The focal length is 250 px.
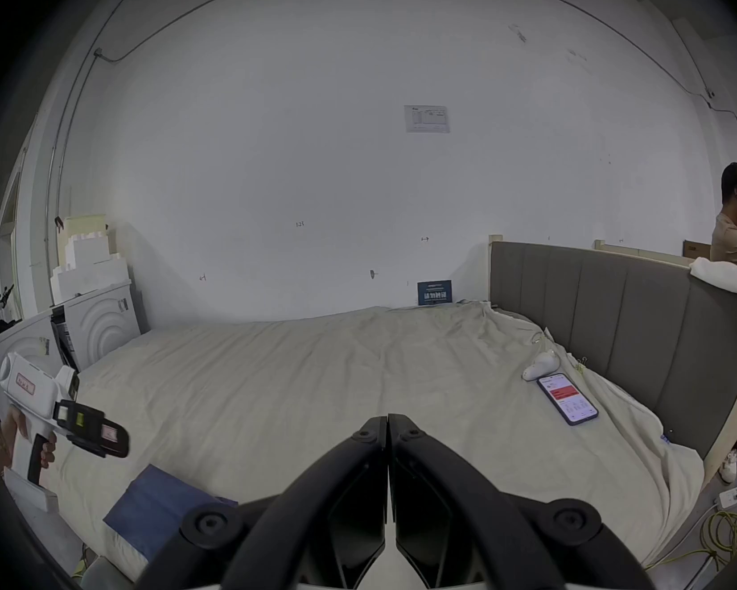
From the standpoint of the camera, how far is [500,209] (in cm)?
115.3

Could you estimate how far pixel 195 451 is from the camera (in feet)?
1.220

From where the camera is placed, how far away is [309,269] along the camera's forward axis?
4.119 feet

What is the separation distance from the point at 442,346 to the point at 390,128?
41.64 inches

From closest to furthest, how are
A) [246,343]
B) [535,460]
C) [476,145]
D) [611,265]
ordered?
[535,460]
[611,265]
[246,343]
[476,145]

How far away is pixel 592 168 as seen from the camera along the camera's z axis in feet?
3.420

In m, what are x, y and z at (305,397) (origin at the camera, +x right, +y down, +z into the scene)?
(-0.153, 0.241, 0.560)

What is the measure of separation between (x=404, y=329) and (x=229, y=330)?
2.749 ft

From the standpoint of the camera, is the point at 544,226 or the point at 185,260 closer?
the point at 544,226

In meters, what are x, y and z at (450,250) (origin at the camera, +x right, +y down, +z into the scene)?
(0.404, -0.225, 1.212)

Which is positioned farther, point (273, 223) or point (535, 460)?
point (273, 223)

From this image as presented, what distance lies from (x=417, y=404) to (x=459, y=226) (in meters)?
0.963

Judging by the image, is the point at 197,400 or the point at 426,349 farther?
the point at 426,349

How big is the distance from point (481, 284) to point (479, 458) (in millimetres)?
1052

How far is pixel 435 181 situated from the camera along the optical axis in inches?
44.96

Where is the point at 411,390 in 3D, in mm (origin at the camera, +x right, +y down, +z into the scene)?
(97, 218, 548)

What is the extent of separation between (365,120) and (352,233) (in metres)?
0.590

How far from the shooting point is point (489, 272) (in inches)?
45.35

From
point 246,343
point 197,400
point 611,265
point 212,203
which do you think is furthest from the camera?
point 212,203

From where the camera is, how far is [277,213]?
120.1 cm

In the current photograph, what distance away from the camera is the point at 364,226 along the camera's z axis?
120.4 cm

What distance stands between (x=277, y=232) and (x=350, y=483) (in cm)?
130.2

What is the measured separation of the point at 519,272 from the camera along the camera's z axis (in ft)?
2.727
